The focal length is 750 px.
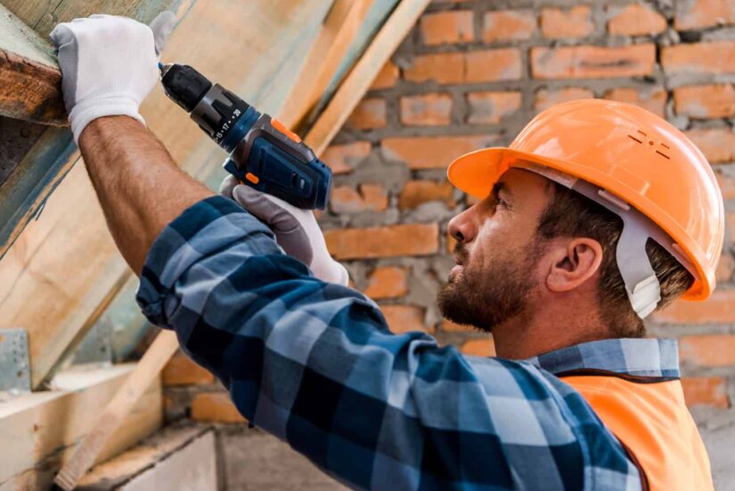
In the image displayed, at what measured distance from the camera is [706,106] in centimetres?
186

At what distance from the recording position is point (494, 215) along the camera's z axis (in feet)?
3.41

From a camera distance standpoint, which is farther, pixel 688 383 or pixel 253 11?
pixel 688 383

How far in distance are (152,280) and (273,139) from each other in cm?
31

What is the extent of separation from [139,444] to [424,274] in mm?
793

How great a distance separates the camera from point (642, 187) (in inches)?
37.5

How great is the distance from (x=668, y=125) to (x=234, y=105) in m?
0.60

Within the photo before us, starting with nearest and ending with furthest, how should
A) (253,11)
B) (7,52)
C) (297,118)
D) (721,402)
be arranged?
(7,52), (253,11), (297,118), (721,402)

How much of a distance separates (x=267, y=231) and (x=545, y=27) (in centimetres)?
140

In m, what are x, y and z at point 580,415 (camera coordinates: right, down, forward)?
(0.20, 0.16, 0.71)

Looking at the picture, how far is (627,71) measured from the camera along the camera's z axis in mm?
1865

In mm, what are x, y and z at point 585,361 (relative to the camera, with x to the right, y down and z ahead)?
(263, 140, 908)

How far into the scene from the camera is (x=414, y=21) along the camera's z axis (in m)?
1.82

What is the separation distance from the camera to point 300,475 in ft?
6.33

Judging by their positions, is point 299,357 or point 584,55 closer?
point 299,357

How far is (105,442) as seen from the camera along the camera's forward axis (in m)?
1.36

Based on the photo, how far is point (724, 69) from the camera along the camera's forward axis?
1852 mm

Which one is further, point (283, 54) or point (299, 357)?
point (283, 54)

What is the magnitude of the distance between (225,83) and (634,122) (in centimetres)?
72

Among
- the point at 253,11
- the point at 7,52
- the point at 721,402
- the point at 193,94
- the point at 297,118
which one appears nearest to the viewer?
the point at 7,52

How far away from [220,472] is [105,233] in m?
0.91

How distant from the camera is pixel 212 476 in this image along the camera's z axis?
6.29 ft

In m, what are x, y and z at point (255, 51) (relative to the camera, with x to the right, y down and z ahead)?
(-0.21, -0.36, 1.38)
